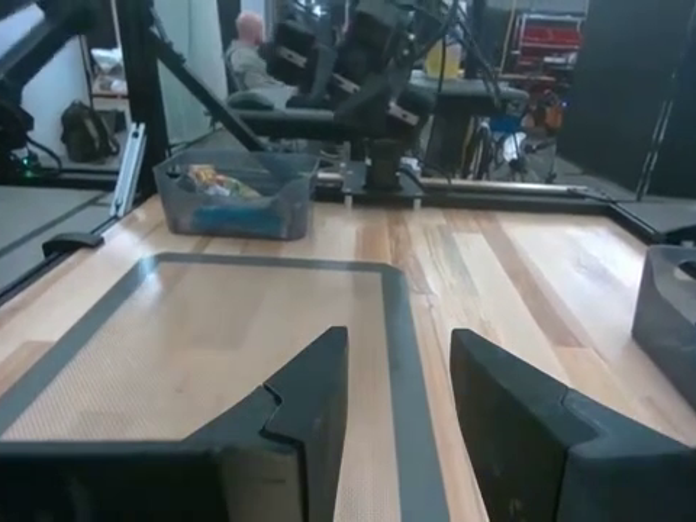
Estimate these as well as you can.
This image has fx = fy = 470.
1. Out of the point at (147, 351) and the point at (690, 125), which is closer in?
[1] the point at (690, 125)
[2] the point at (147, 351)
2
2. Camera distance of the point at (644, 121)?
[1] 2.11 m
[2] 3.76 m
2
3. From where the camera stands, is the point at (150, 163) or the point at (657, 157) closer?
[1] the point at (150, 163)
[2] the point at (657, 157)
1
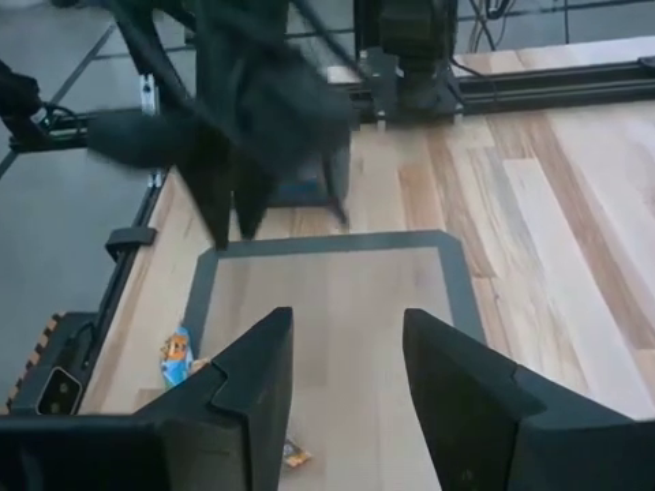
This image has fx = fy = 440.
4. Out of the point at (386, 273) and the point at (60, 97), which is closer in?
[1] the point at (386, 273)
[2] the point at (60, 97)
1
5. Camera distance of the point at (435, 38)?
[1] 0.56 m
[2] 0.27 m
1
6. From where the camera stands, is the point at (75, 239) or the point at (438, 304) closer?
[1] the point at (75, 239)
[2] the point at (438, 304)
2
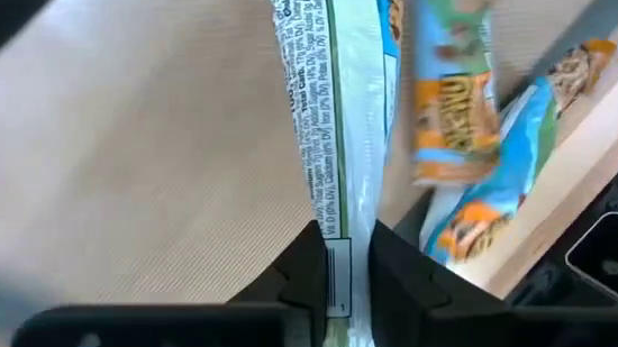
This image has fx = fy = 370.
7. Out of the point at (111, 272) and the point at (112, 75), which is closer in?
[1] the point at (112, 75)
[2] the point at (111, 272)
1
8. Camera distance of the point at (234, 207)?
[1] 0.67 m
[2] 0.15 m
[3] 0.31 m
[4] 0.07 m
2
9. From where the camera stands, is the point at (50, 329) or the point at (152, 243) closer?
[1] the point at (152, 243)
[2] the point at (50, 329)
2
